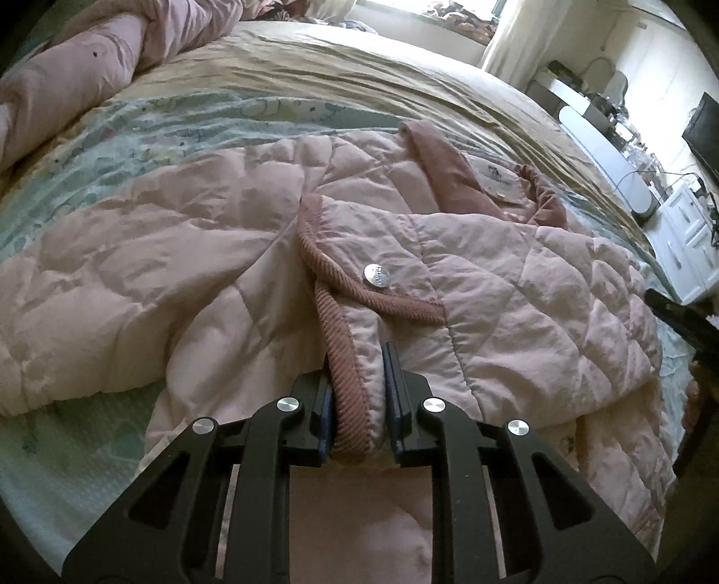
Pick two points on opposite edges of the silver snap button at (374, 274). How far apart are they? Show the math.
Real span ≈ 1.4 cm
Endpoints: (364, 269), (390, 282)
Apparent span = √((390 − 364)² + (282 − 269)²) = 29 px
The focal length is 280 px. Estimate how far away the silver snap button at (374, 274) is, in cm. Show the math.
Distance = focal length × real span ÷ apparent span = 280 × 1.4 ÷ 29 = 13.5 cm
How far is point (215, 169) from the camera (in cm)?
17.6
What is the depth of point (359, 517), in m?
0.091
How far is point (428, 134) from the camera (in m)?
0.249
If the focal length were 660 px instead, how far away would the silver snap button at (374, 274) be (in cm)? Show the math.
Distance = focal length × real span ÷ apparent span = 660 × 1.4 ÷ 29 = 31.9 cm
